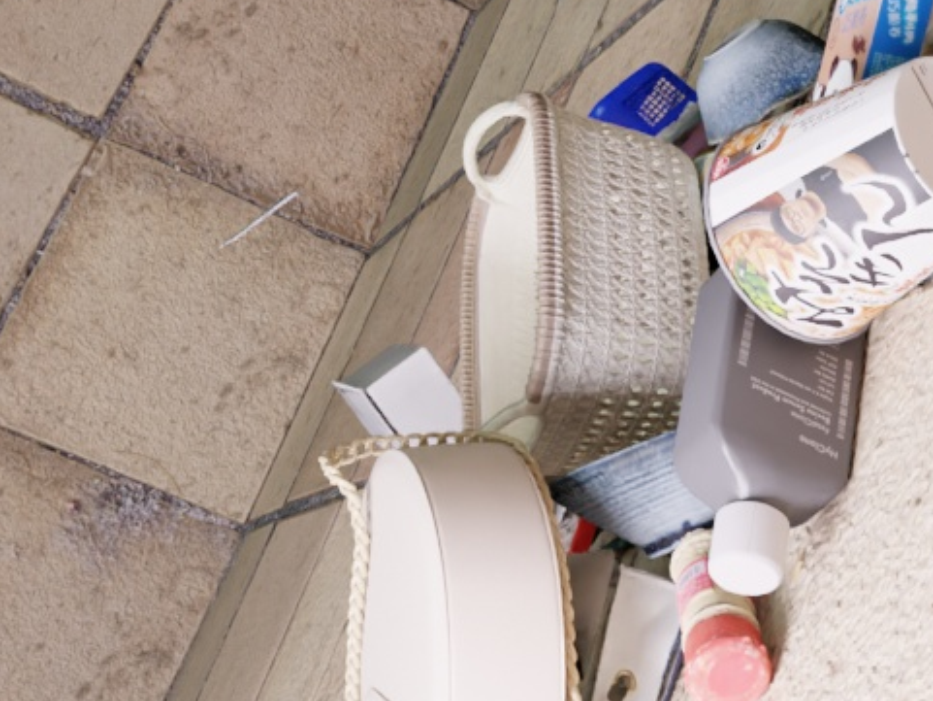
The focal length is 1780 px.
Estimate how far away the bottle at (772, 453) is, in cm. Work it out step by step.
Endpoints: (716, 270), (765, 594)
True size ~ 16.5 cm
Size in the image = sqrt((765 - 716)**2 + (594 - 270)**2) = 328 px
Distance = focal length * true size / size in the image = 1780 * 16.5 / 328 = 89.5 cm
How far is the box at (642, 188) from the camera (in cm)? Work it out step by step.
Endpoints: (554, 110), (708, 275)
True size ~ 16.8 cm
Size in the image = sqrt((708 - 554)**2 + (275 - 110)**2) = 226 px
Distance = focal length * true size / size in the image = 1780 * 16.8 / 226 = 132.3 cm
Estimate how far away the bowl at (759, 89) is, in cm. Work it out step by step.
Endpoints: (697, 103), (822, 38)
True size ~ 9.5 cm
Size in the image = sqrt((822 - 697)**2 + (103 - 38)**2) = 141 px
Distance = focal length * true size / size in the image = 1780 * 9.5 / 141 = 119.9 cm
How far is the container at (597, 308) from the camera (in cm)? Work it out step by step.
Endpoints: (553, 105), (546, 475)
True size ~ 23.9 cm
Size in the image = sqrt((553 - 546)**2 + (475 - 105)**2) = 370 px
Distance = focal length * true size / size in the image = 1780 * 23.9 / 370 = 115.0 cm
